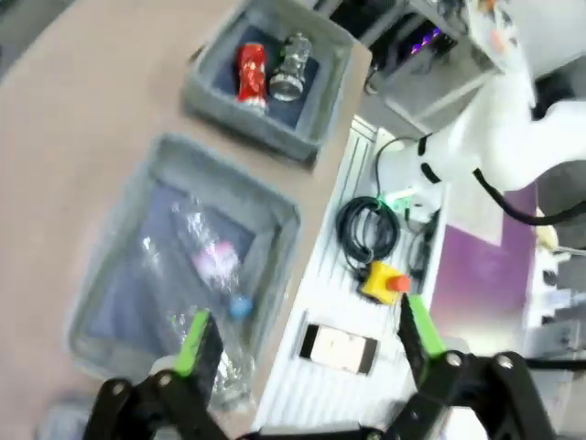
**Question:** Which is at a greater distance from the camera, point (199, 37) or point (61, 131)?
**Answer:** That's point (199, 37).

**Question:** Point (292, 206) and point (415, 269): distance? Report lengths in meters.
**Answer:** Just about 0.496 m.

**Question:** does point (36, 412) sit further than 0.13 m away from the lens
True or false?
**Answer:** true

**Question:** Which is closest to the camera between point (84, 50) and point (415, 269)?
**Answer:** Point (84, 50), I think.

